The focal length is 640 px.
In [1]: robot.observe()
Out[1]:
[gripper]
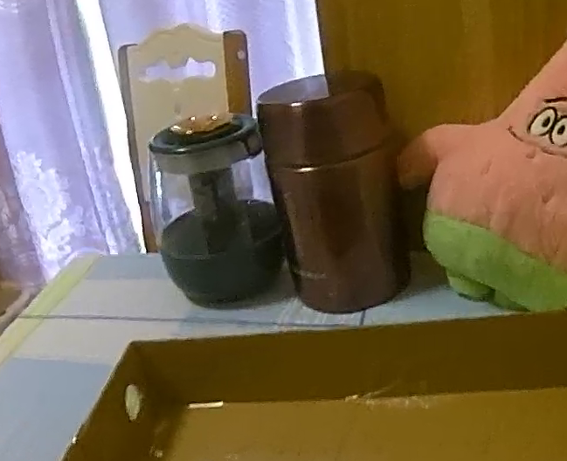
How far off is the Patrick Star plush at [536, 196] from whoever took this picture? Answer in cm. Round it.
Roughly 46 cm.
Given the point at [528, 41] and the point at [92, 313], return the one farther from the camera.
The point at [92, 313].
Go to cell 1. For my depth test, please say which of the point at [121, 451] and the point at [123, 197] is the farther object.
The point at [123, 197].
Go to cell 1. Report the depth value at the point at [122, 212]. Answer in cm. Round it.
Roughly 173 cm.
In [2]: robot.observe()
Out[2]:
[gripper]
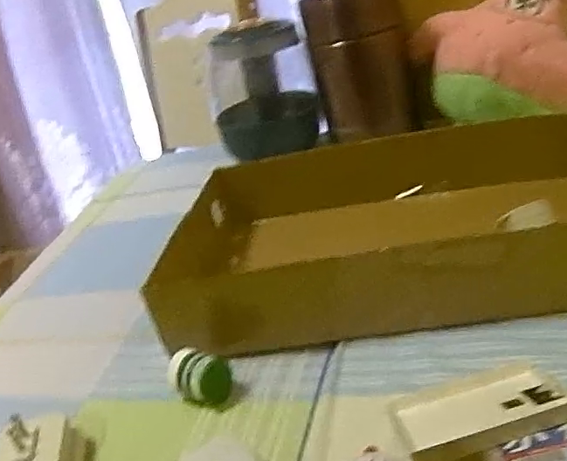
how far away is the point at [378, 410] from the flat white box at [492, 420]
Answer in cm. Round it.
Roughly 8 cm.
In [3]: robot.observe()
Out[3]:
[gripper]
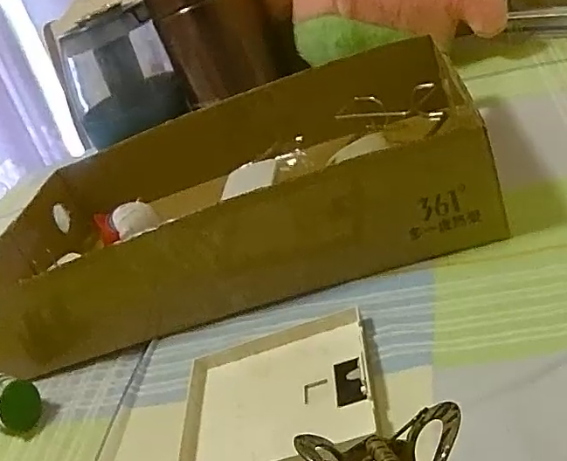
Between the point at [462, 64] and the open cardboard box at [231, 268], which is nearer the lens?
The open cardboard box at [231, 268].
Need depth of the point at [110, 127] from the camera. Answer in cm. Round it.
Roughly 68 cm.
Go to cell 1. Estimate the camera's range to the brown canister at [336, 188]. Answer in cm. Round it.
Roughly 53 cm.
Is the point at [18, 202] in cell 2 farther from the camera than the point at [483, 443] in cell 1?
Yes.
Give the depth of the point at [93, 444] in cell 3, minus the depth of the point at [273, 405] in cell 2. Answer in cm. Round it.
-8 cm.
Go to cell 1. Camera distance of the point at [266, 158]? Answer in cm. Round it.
Roughly 56 cm.
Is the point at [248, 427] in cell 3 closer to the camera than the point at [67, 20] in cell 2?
Yes.
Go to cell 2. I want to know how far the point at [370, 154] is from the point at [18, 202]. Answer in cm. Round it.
Roughly 180 cm.
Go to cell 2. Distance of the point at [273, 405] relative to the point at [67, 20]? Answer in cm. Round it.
Roughly 164 cm.
